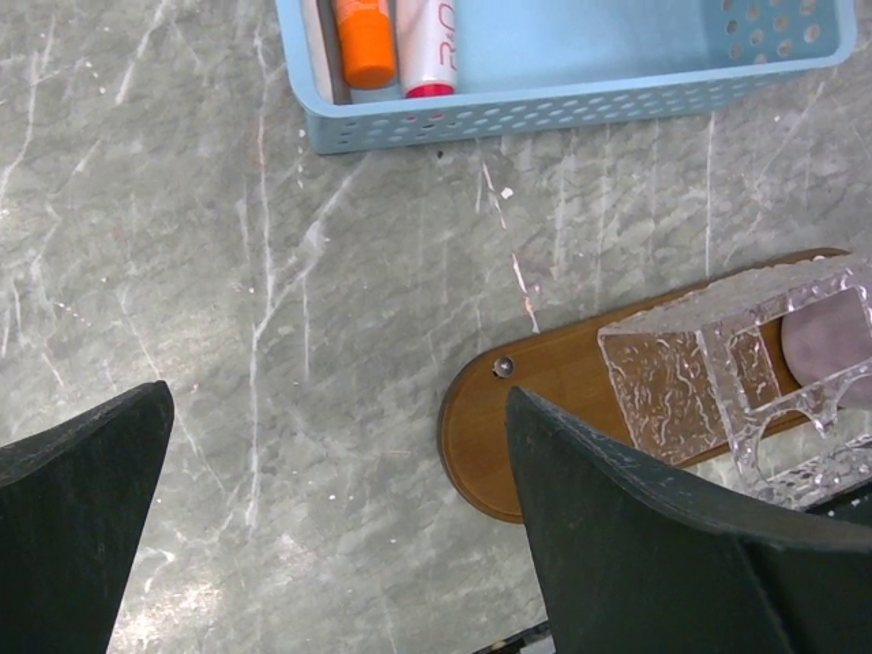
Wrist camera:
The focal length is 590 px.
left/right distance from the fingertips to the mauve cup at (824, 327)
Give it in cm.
Right 26.3 centimetres.
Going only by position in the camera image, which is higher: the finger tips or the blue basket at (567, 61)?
The blue basket at (567, 61).
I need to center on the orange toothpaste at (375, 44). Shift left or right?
Right.
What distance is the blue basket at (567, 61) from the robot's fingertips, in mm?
315 millimetres.
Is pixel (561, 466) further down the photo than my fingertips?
Yes.
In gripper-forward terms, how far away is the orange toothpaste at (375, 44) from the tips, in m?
0.242 metres.
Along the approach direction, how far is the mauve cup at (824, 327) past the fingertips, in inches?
5.0 inches.
